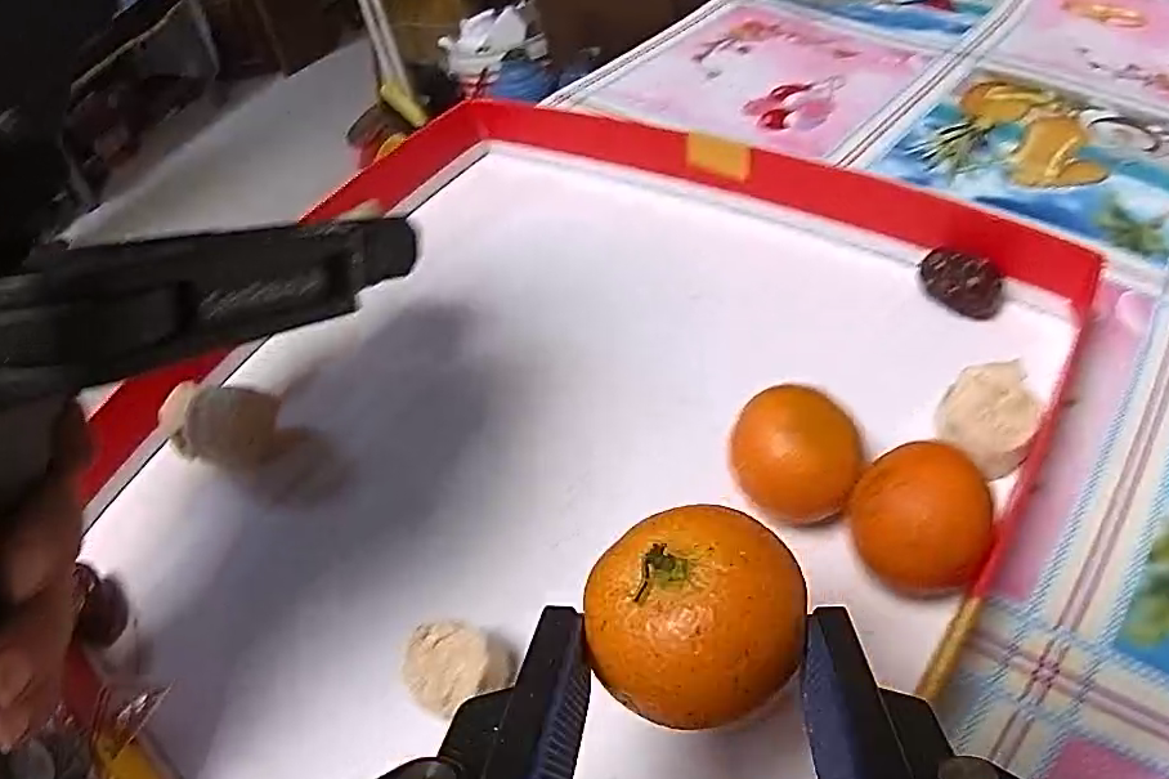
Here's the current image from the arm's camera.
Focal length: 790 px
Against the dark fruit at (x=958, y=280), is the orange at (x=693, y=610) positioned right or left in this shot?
Left.
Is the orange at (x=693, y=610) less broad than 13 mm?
No.
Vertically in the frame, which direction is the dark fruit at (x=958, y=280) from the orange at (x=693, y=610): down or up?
Up.
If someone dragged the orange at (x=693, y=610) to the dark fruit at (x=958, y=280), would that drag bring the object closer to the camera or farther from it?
Farther.
